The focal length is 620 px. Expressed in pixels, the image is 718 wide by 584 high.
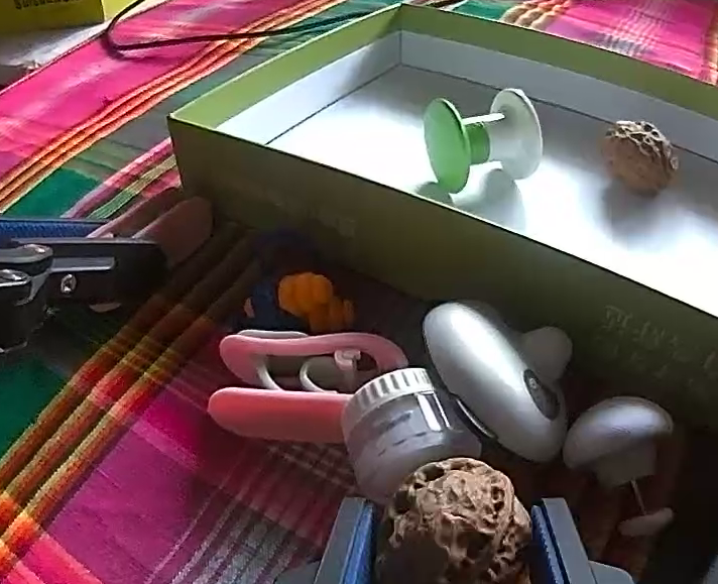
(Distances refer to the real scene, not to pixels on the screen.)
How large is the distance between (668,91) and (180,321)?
209 millimetres

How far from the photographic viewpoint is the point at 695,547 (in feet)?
0.387

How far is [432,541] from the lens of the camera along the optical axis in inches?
3.89

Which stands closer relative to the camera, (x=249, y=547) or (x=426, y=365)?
(x=249, y=547)

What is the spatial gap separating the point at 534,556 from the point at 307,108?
8.31 inches

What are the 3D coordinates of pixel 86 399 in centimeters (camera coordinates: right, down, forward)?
(-7.8, 2.8, 16.3)

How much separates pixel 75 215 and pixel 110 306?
0.067 m

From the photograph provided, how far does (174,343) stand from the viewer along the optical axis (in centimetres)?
17.6

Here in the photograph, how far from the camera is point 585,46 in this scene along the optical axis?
0.241 meters

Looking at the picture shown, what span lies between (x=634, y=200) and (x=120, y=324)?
0.183 m

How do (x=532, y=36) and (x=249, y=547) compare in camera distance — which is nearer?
(x=249, y=547)

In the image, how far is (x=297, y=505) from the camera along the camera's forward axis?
0.446 ft

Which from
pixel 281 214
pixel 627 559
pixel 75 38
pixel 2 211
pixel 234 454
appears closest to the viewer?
pixel 627 559

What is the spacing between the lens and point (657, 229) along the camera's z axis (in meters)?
0.199

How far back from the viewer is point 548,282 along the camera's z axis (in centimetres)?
14.4

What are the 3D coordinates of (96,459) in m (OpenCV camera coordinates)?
(-0.070, 0.041, 0.148)

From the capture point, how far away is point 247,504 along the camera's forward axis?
137mm

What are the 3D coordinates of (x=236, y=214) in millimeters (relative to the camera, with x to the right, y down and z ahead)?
(-42, -27, 209)

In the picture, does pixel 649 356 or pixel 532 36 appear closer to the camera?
pixel 649 356

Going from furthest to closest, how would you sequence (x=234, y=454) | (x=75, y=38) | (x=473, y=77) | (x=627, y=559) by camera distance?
1. (x=75, y=38)
2. (x=473, y=77)
3. (x=234, y=454)
4. (x=627, y=559)

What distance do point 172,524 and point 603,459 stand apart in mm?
98

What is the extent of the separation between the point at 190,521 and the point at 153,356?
55 millimetres

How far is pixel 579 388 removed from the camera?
150 mm
